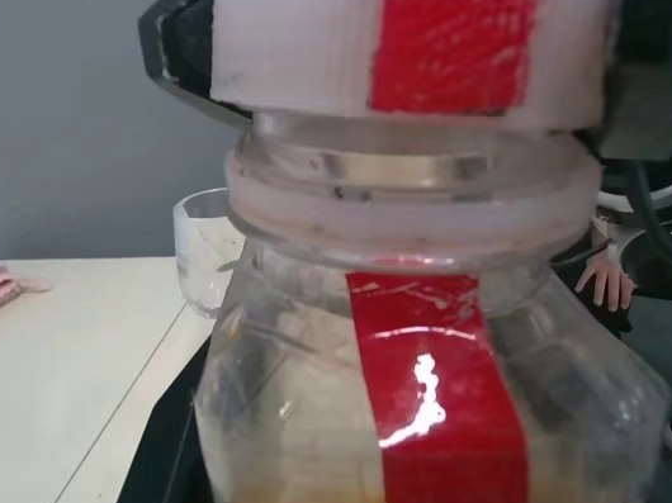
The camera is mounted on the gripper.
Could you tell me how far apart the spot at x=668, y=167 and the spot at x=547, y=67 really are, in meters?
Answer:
~0.256 meters
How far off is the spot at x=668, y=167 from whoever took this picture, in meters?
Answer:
It's about 0.258 meters away.
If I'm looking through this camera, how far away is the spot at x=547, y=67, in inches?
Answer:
Roughly 2.0 inches from the viewpoint.
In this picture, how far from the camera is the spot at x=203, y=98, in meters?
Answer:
Around 0.078 meters.
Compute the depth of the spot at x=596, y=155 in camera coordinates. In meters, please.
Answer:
It's roughly 0.064 meters from the lens.
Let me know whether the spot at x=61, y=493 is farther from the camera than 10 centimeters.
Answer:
yes
